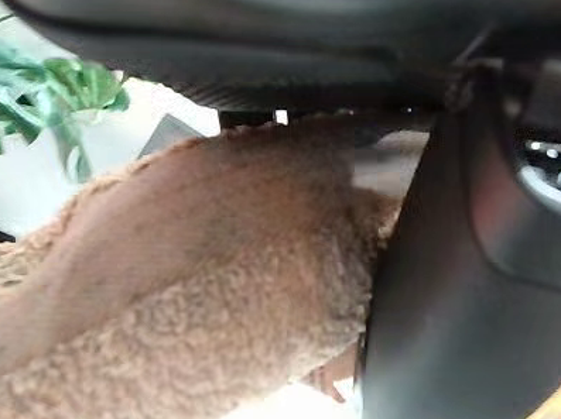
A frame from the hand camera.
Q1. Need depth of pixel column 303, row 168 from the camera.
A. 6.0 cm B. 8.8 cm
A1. B. 8.8 cm

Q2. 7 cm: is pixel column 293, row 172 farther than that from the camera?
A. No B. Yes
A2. B. Yes

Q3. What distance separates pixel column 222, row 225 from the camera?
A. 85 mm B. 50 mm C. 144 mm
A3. A. 85 mm

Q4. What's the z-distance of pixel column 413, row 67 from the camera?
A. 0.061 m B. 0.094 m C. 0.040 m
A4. A. 0.061 m

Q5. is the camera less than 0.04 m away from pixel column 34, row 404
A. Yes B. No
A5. B. No

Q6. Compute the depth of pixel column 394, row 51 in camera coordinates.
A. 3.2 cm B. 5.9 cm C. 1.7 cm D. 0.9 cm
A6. B. 5.9 cm

